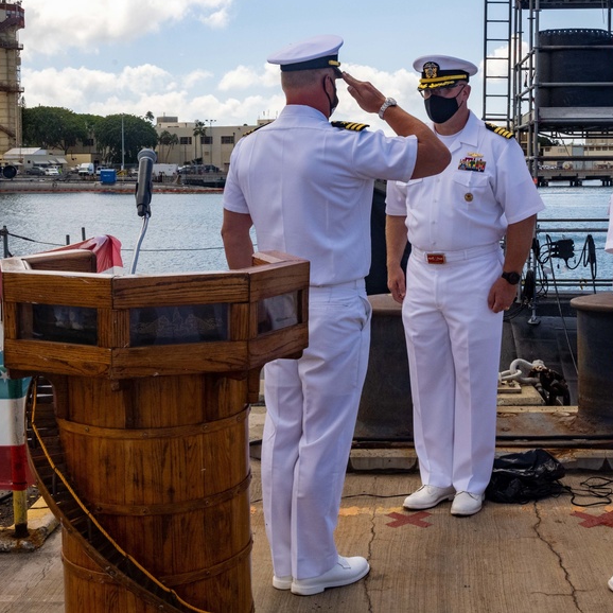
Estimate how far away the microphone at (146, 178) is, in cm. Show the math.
Opposite edges: (148, 148), (140, 216)
Physical span across the line of sight ≈ 18.7 cm
Span in the image = √((148 − 140)² + (216 − 148)²) = 68 px
Focal length ≈ 980 px
Depth = focal length × physical span ÷ span in the image = 980 × 18.7 ÷ 68 = 269.5 cm
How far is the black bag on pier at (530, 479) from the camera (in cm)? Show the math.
Opposite edges: (486, 487), (565, 471)
Physical span across the line of sight ≈ 40.9 cm
Span in the image = √((565 − 486)² + (487 − 471)²) = 81 px
Depth = focal length × physical span ÷ span in the image = 980 × 40.9 ÷ 81 = 494.8 cm
